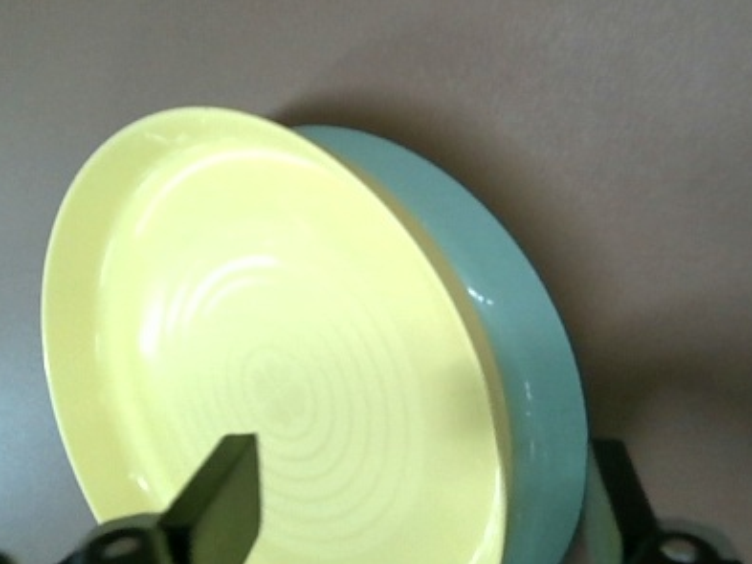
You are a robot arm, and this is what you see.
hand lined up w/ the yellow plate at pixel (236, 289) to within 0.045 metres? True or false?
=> False.
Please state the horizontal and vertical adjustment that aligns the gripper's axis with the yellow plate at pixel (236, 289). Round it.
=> Move 0.07 metres to the left and 0.02 metres up.
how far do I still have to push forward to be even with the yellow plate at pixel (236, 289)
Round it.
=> The yellow plate at pixel (236, 289): 0.09 metres.
